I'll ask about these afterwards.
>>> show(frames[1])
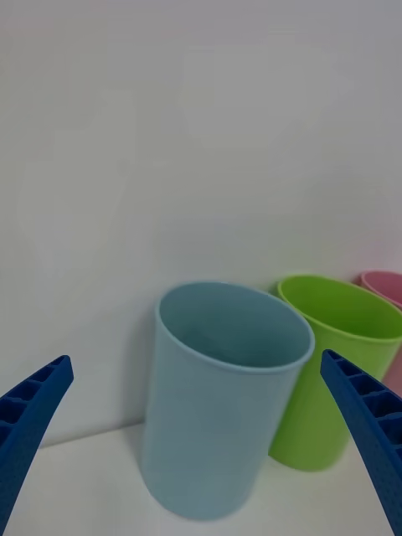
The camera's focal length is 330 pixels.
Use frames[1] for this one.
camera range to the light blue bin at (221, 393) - 29.1 cm
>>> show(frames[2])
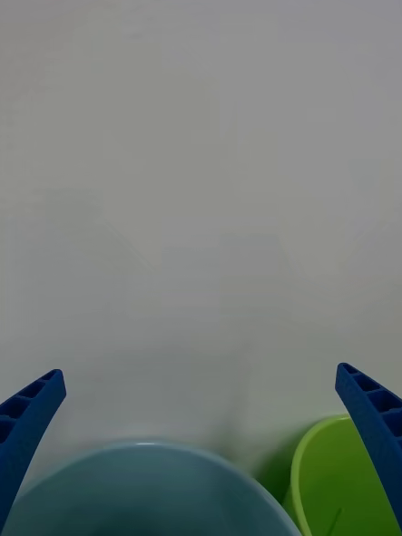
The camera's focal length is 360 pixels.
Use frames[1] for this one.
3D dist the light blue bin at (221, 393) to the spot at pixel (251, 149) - 26.0 cm
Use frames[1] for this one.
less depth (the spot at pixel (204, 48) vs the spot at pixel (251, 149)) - the spot at pixel (204, 48)
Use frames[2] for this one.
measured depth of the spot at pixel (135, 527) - 21.4 cm
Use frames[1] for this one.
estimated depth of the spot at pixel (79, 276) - 34.4 cm
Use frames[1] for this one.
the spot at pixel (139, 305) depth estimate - 39.1 cm
